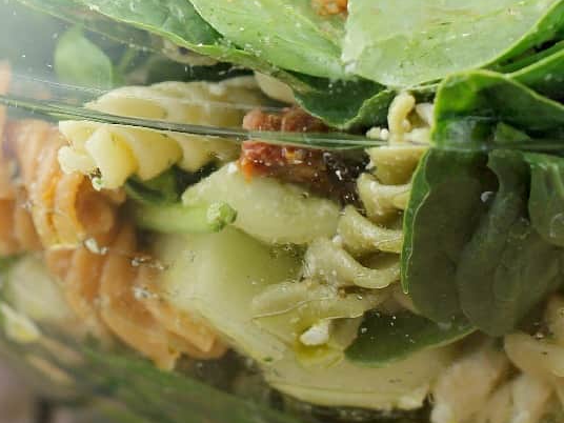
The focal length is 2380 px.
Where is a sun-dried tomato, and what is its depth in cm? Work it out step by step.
Pixel: (297, 155)
Edge pixels: (242, 124), (354, 183)
Span in the image = sqrt((354 - 242)^2 + (183 - 124)^2) = 127 px
Actual span ≈ 1.6 cm
Distance = focal length * actual span / span in the image = 2380 * 1.6 / 127 = 30.0 cm
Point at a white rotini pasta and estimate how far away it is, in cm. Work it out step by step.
Pixel: (355, 247)
Edge pixels: (304, 394), (425, 105)
Span in the image = sqrt((425 - 304)^2 + (394 - 105)^2) = 313 px
Actual span ≈ 4.0 cm
Distance = focal length * actual span / span in the image = 2380 * 4.0 / 313 = 30.4 cm
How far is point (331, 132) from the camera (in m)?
0.300
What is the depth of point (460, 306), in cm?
30.1
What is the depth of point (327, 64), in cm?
29.4
